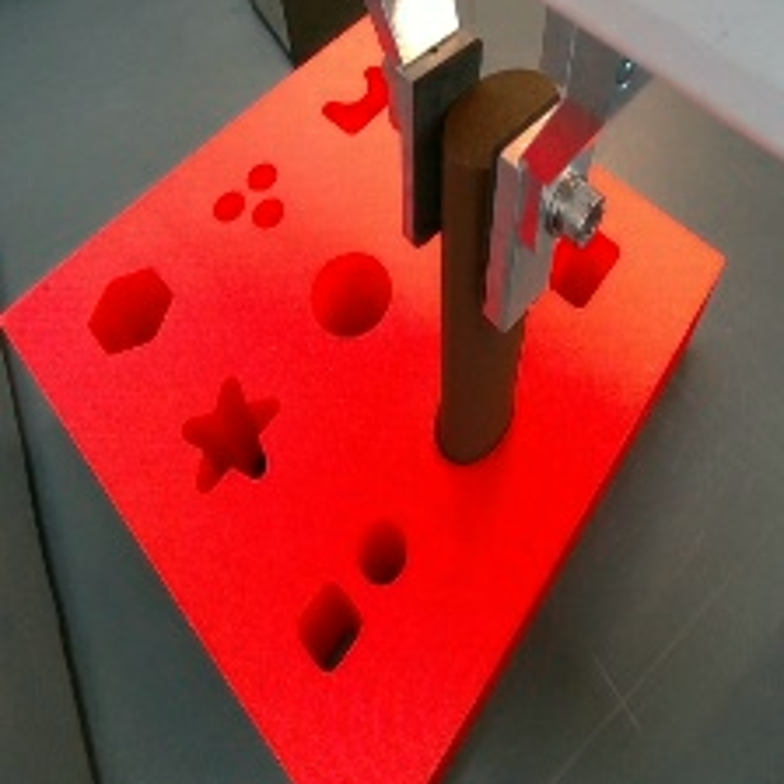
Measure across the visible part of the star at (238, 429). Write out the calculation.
True size ≈ 2.9 cm
Opposite edges: (192, 441), (267, 422)
Size in pixels = √((267 - 192)² + (441 - 422)²) = 77 px
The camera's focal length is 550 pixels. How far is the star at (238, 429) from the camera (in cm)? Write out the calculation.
Depth = focal length · true size / size in pixels = 550 · 2.9 / 77 = 20.7 cm
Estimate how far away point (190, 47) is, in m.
0.403
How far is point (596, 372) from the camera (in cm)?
22.0
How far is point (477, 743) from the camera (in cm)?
20.8
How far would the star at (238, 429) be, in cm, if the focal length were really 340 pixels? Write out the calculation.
Depth = focal length · true size / size in pixels = 340 · 2.9 / 77 = 12.8 cm
